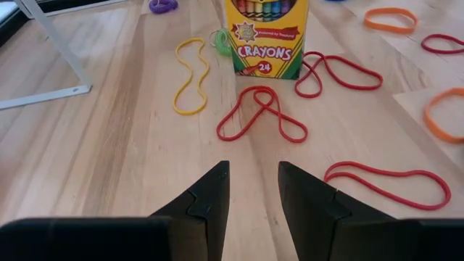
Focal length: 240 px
**Distance of the crayon box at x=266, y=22 from the lens?
(A) 8.3 inches
(B) 5.6 inches
(C) 12.4 inches
(D) 18.5 inches**
(A)

**sideways and vertical correction to aim the gripper at the crayon box?
(A) right 0.7 inches / up 3.0 inches
(B) right 0.7 inches / down 3.0 inches**
(A)

